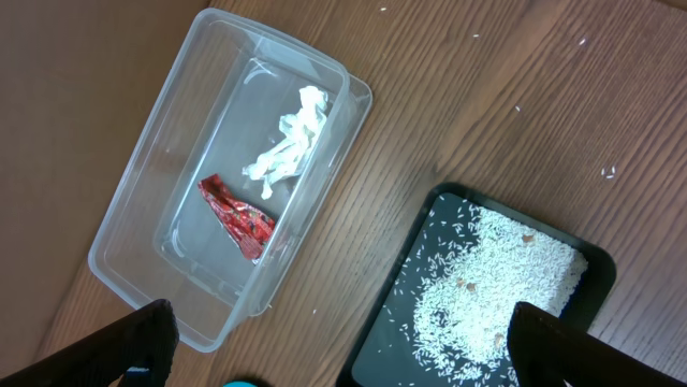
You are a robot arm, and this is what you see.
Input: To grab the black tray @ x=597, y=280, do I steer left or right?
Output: right
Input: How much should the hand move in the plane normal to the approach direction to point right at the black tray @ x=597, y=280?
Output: right by 25.3 cm and down by 15.0 cm
